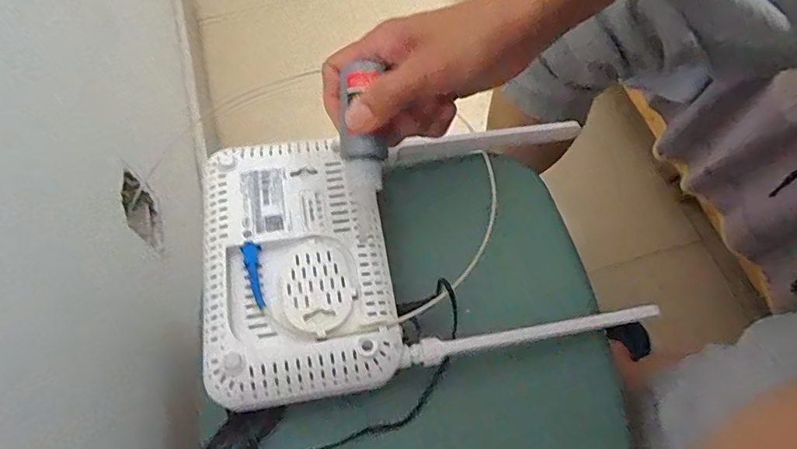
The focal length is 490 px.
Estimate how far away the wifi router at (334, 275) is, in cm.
34.2
